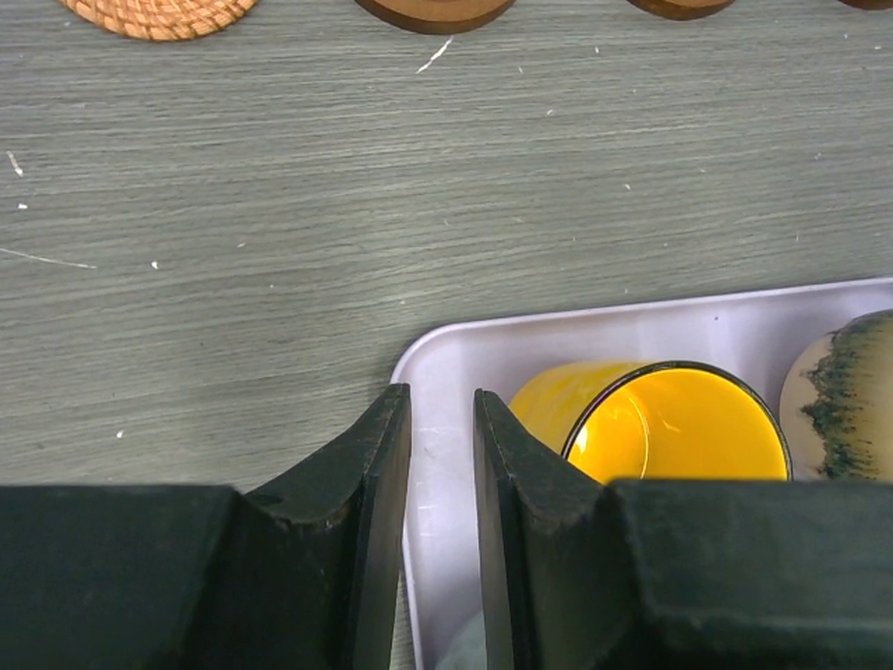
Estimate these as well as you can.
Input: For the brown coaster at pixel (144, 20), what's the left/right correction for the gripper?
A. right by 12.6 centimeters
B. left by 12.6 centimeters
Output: B. left by 12.6 centimeters
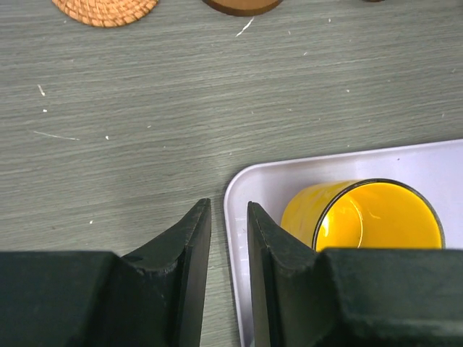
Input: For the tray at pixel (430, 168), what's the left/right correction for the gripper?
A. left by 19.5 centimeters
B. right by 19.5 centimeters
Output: B. right by 19.5 centimeters
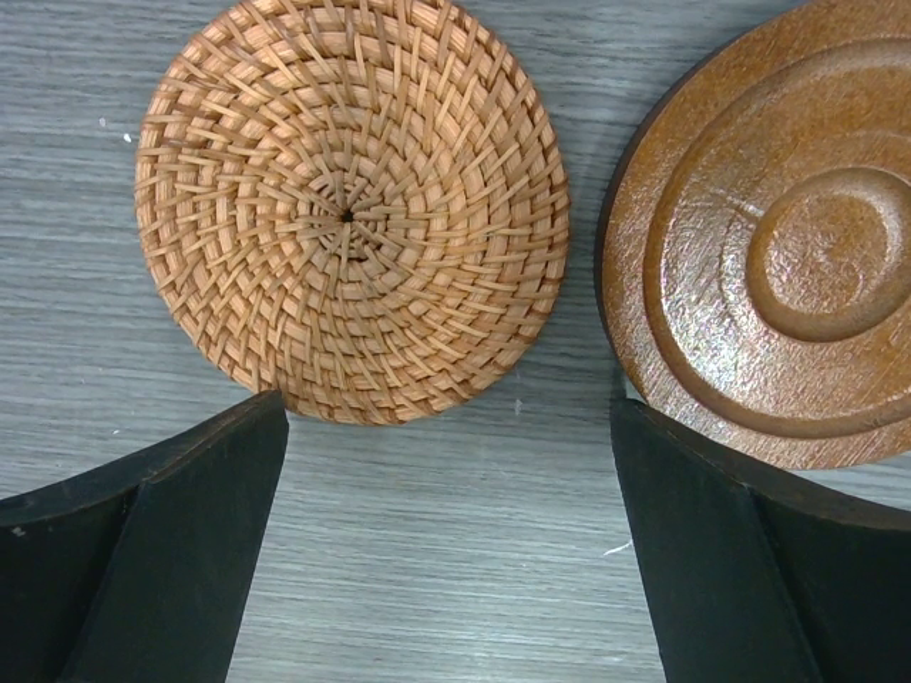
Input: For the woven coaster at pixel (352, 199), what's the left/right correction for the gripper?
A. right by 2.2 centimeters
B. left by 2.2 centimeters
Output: B. left by 2.2 centimeters
